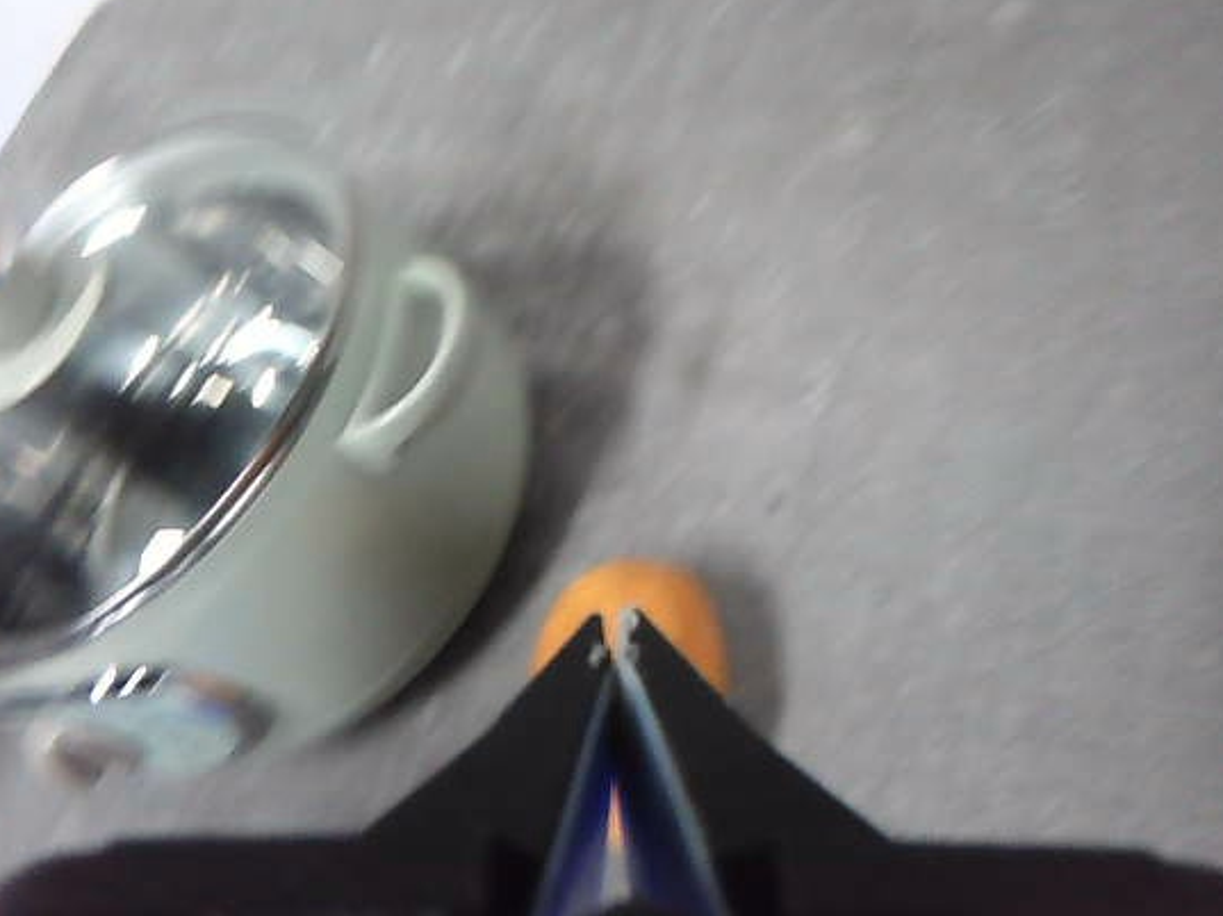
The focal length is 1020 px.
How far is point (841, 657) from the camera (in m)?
0.349
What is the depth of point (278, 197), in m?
0.400
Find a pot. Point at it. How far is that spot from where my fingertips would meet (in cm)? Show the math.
Where the fingertips would meet: at (616, 639), depth: about 13.4 cm
Pot: at (329, 559), depth: about 34.0 cm
Forward = object depth - fingertip depth = 34.0 - 13.4 = 20.6 cm
Right of the fingertips: about -9.5 cm
Down from the fingertips: about 1.3 cm
Distance = sqrt(forward^2 + right^2 + down^2) = sqrt(20.6^2 + (-9.5)^2 + 1.3^2) = 22.7 cm
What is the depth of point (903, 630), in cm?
34.4
